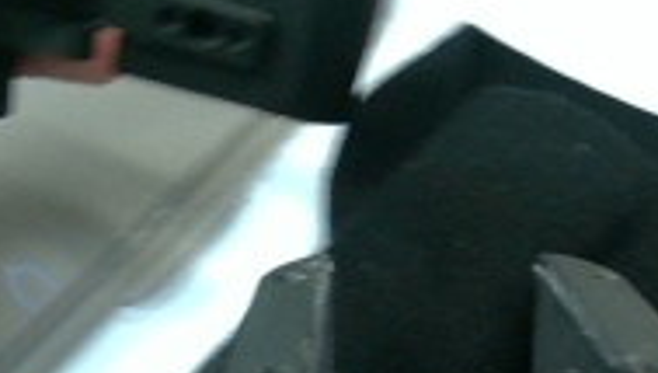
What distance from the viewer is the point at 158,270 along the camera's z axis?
182 millimetres

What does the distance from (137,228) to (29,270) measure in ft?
0.098

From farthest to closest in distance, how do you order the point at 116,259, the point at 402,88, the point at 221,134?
the point at 221,134
the point at 116,259
the point at 402,88

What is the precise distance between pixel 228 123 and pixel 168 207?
33 millimetres

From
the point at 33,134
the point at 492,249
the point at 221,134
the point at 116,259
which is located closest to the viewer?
the point at 492,249

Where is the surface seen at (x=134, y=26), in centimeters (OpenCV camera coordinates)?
(-2.9, -2.4, 12.0)

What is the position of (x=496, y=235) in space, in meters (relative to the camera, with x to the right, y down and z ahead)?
(0.027, 0.008, 0.120)

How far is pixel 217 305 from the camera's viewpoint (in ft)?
0.555

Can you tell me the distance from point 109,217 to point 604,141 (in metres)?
0.124

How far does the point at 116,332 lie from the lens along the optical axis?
17.2 cm

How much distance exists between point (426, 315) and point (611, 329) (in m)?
0.039

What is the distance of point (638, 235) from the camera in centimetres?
12.5

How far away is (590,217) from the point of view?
123 mm

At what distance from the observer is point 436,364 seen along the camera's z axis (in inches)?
4.13

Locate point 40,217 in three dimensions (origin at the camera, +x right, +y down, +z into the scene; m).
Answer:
(-0.077, 0.009, 0.209)

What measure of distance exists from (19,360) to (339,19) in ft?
0.354

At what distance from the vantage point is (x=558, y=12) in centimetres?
21.7

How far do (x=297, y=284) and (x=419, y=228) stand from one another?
0.116 ft

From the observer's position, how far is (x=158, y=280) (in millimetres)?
180

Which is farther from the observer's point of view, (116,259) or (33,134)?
(33,134)

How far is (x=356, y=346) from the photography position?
0.112 m

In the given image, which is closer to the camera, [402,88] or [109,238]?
[402,88]

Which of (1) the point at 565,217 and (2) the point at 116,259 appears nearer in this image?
(1) the point at 565,217
